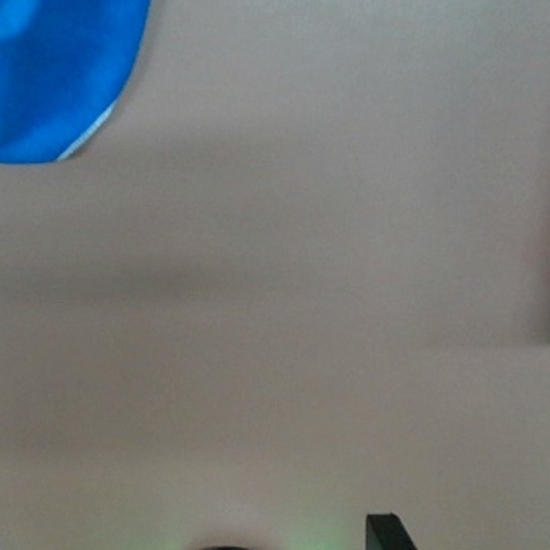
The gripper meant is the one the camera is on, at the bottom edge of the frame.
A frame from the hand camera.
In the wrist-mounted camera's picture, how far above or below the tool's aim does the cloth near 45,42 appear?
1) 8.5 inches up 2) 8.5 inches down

1

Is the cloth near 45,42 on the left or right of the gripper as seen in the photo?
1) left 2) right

1

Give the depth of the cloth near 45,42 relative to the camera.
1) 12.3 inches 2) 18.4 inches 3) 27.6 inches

2

